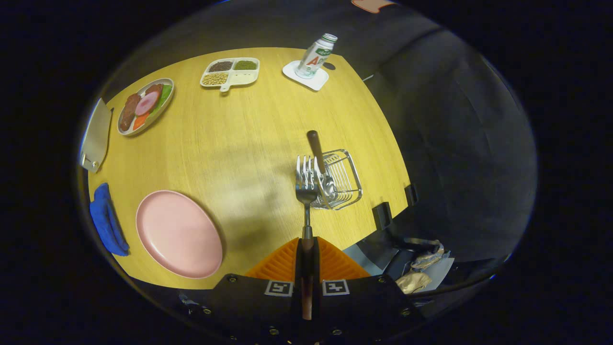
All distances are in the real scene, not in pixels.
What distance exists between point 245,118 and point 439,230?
1.281 m

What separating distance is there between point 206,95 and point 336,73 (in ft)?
1.631

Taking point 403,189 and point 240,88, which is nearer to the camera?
point 240,88

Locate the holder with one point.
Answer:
(341,178)

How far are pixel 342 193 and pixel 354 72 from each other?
0.660 metres

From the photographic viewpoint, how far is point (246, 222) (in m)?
0.275

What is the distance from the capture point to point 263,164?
0.313 m

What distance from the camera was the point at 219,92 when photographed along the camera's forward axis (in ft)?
0.964

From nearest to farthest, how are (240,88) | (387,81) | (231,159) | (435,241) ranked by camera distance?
(231,159), (240,88), (387,81), (435,241)

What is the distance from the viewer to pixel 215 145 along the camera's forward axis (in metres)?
0.276

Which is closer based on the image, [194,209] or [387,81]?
[194,209]

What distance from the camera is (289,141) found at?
347mm

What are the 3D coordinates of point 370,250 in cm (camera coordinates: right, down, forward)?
(56.2, 77.2, 126.3)

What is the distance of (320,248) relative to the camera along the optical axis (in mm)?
117

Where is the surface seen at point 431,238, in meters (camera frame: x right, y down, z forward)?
(0.927, 0.527, 0.851)

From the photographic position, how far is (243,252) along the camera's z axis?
0.846 feet

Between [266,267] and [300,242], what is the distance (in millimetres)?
48

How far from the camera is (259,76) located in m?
0.350
